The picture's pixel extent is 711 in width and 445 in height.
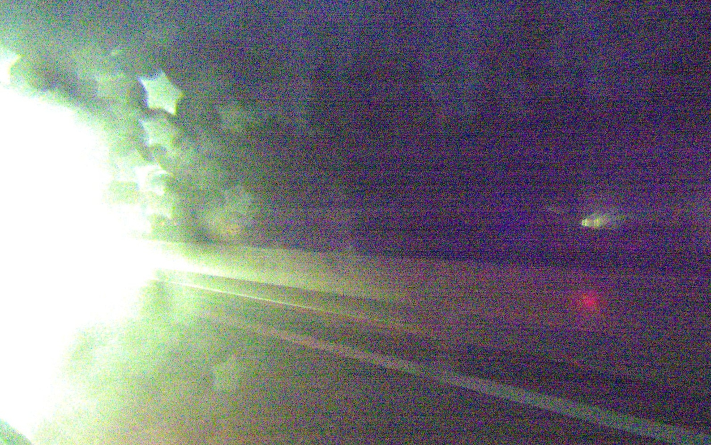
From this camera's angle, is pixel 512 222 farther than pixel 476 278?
Yes

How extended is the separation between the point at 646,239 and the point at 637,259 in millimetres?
273

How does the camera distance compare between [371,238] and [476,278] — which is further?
[371,238]

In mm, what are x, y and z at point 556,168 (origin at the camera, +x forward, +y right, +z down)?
(32222, 14665, -3842)

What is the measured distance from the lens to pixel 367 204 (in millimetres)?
8698

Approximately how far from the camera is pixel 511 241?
21.9 feet

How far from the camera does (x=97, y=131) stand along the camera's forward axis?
1.92 metres

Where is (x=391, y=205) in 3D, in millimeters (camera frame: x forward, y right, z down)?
(8310, 667, -318)

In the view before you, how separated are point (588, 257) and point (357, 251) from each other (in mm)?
3237

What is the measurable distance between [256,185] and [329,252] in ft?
196

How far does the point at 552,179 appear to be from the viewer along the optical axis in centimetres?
3210

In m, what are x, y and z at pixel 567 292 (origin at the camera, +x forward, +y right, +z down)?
(4.55, 2.18, 0.70)

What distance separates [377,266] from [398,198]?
2.23 meters

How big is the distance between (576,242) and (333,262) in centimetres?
350

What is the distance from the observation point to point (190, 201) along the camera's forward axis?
80530 millimetres

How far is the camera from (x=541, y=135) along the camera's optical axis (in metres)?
40.9

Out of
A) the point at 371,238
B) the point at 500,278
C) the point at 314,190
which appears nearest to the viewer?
the point at 500,278

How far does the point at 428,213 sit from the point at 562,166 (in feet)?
92.0

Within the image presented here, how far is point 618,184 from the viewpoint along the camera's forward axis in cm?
3059

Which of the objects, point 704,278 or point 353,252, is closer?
point 704,278

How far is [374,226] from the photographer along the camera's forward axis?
819 cm

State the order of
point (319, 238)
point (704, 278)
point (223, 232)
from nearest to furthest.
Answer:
point (704, 278)
point (319, 238)
point (223, 232)

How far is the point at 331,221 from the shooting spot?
910 cm
